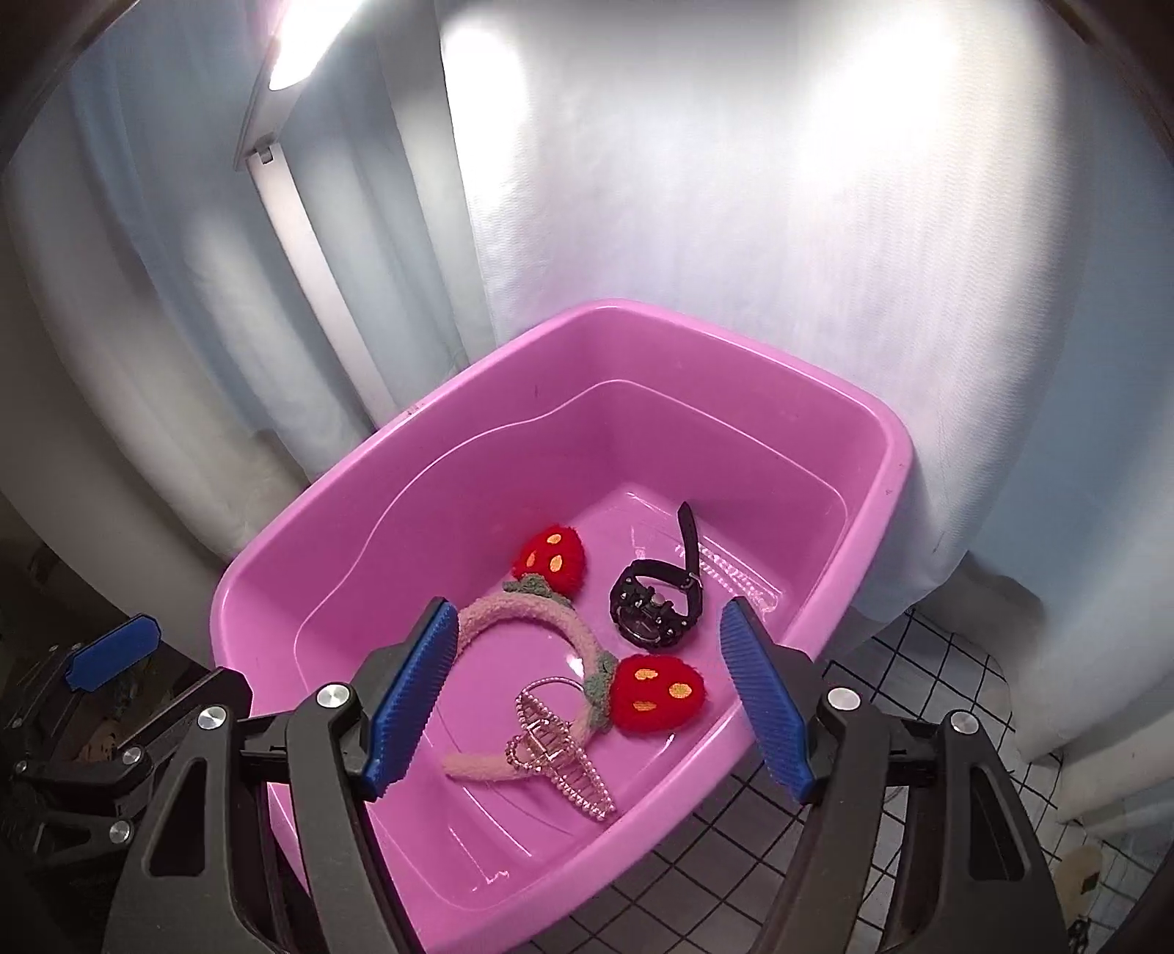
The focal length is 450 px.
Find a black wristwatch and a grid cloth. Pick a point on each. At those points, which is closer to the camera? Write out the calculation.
Black wristwatch: pixel (654, 610), depth ~ 29.8 cm
Grid cloth: pixel (918, 698), depth ~ 26.2 cm
Depths: 26.2 < 29.8
Answer: grid cloth
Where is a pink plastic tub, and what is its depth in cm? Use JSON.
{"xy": [441, 426], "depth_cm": 27.6}
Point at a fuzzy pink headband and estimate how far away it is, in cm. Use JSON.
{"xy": [514, 610], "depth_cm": 34.5}
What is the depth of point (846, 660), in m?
0.299
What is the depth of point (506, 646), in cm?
34.9
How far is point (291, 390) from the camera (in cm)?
36.1
